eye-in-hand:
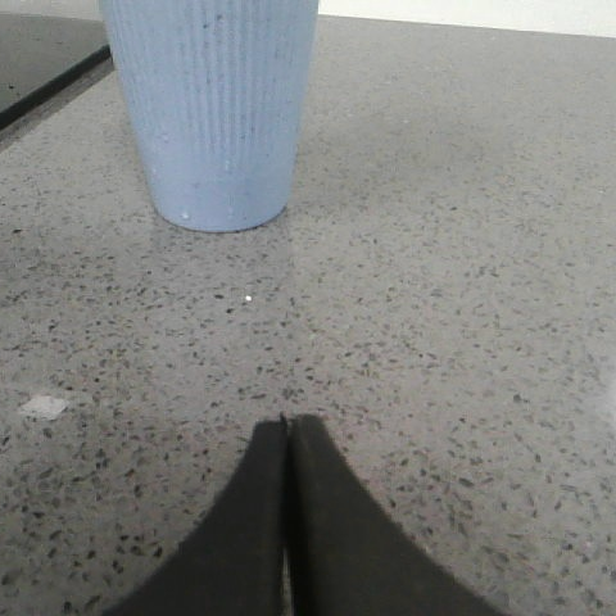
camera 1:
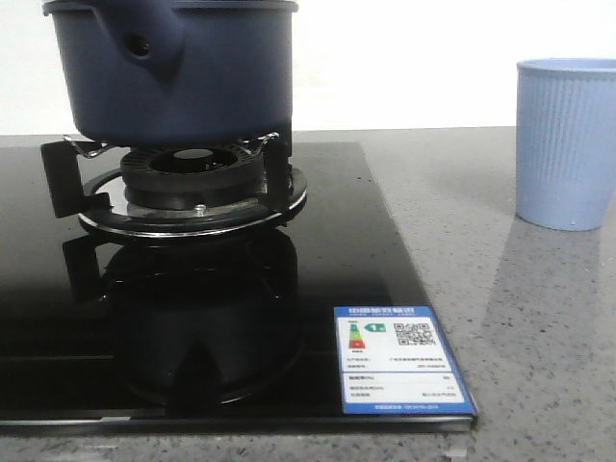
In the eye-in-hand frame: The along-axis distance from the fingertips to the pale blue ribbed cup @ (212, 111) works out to 12 cm.
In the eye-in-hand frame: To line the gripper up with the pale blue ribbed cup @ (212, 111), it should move 3 cm left and 5 cm up.
